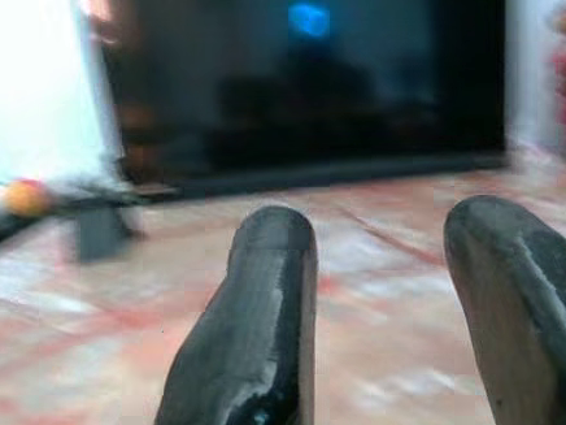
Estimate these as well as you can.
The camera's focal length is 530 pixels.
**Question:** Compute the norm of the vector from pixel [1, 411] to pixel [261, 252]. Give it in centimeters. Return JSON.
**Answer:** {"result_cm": 38.8}

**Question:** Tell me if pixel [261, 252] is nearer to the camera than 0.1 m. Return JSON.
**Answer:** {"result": true}

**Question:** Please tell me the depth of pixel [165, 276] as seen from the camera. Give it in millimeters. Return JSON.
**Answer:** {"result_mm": 605}

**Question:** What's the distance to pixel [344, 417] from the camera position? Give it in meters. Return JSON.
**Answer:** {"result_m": 0.312}

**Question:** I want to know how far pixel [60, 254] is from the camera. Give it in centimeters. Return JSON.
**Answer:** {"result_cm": 75.5}

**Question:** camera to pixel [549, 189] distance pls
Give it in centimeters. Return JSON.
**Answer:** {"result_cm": 77.4}

